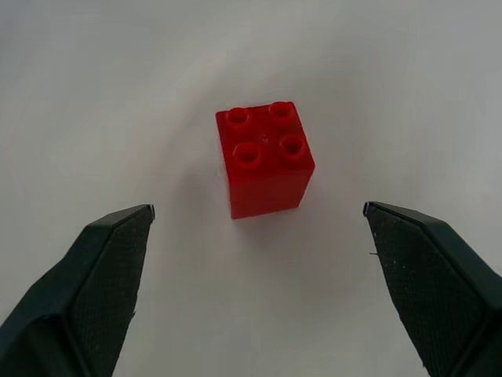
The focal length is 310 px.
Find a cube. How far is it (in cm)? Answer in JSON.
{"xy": [265, 158], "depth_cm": 11.3}
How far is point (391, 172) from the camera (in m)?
0.14
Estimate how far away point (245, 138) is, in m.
0.12
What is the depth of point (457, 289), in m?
0.06
